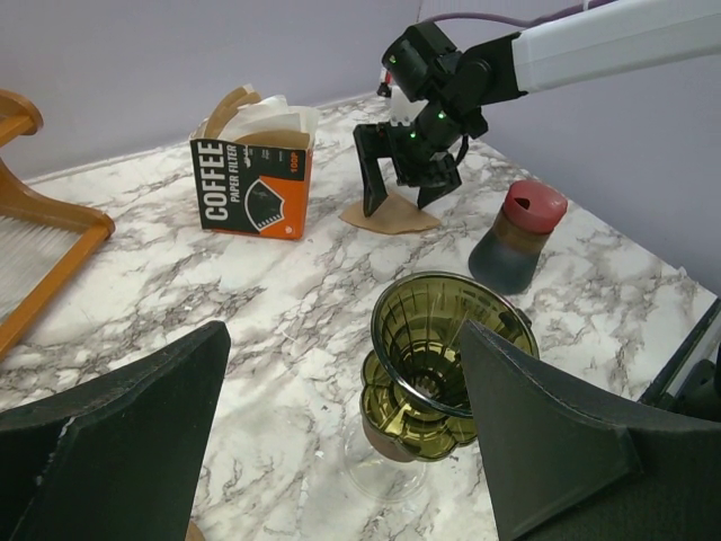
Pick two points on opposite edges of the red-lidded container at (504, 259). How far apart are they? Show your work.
True size ≈ 6.4 cm
Opposite edges: (494, 225), (541, 248)
Apparent size = √((541 − 494)² + (248 − 225)²) = 52 px
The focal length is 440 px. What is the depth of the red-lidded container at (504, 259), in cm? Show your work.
Depth = focal length × true size ÷ apparent size = 440 × 6.4 ÷ 52 = 54.2 cm
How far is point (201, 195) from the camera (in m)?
0.547
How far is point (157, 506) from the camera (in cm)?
9.8
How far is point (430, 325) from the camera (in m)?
0.318
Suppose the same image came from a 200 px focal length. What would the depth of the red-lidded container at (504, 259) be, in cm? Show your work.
Depth = focal length × true size ÷ apparent size = 200 × 6.4 ÷ 52 = 24.6 cm
